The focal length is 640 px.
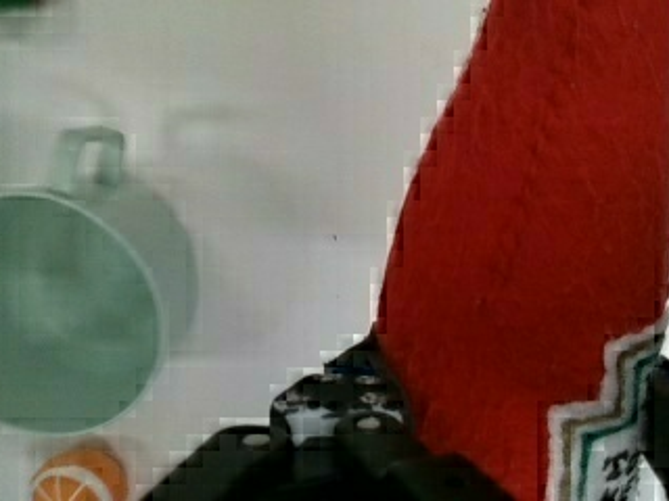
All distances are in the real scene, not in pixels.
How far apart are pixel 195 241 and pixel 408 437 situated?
0.877 feet

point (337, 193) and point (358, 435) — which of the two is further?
point (337, 193)

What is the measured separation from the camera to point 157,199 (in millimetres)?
355

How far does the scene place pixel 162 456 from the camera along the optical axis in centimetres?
34.4

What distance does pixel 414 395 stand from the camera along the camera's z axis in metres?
0.134

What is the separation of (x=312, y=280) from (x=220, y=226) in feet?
0.191

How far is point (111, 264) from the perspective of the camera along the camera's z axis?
1.150 ft

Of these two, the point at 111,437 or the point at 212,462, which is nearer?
the point at 212,462

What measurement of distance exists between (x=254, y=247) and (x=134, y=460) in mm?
126

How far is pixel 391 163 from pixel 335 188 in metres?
0.034

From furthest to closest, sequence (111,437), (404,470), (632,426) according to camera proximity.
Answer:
(111,437)
(632,426)
(404,470)

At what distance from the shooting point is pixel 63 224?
35.0cm

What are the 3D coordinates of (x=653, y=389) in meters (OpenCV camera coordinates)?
(0.066, 0.029, 0.130)

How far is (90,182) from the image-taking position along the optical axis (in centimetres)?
35.7

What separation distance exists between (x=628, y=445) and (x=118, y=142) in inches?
12.15

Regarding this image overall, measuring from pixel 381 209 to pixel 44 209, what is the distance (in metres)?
0.177

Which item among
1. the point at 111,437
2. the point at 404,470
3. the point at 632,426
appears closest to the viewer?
the point at 404,470

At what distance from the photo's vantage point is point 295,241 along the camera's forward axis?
0.356 meters

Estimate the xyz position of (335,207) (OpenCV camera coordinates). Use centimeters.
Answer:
(0.0, -2.4, 35.5)

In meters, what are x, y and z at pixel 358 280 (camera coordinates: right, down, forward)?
(0.013, 0.017, 0.353)

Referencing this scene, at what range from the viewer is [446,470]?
0.287ft

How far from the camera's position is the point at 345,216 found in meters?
0.355
